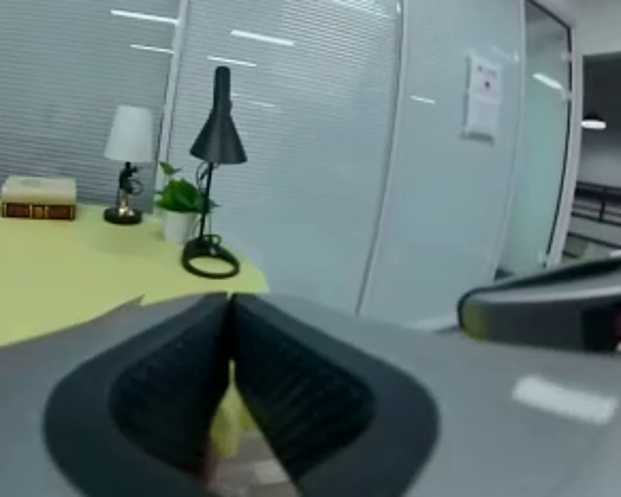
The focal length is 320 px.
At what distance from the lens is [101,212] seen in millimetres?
952

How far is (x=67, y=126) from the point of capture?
94.3cm

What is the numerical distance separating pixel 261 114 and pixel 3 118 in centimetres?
109.3

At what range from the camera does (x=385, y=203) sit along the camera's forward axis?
66.33 inches

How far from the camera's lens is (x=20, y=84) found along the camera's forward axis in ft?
2.595

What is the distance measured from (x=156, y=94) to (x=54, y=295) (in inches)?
35.78

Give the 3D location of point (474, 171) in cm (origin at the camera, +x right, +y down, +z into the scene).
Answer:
(101.8, -40.8, 194.4)

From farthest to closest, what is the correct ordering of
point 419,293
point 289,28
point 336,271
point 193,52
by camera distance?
point 419,293
point 336,271
point 289,28
point 193,52

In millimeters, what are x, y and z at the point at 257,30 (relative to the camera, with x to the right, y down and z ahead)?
(-186, -890, 1116)

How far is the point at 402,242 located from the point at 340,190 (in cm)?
51.7

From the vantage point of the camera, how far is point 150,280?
2.144 ft

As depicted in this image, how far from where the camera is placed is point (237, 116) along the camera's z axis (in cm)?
121.9

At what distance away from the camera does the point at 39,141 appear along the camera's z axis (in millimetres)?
914

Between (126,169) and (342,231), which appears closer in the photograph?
(126,169)

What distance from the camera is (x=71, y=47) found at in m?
0.827

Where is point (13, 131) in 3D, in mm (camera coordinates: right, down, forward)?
(-1138, -374, 851)

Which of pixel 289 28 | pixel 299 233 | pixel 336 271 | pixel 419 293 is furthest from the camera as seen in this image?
pixel 419 293

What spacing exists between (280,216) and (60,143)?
3.257ft

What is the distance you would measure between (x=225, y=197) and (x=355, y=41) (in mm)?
952

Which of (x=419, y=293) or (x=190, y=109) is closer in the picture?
(x=190, y=109)

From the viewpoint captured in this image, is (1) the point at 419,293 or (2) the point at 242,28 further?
(1) the point at 419,293

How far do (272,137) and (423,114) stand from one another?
86.1 cm

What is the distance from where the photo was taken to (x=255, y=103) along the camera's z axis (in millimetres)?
1229
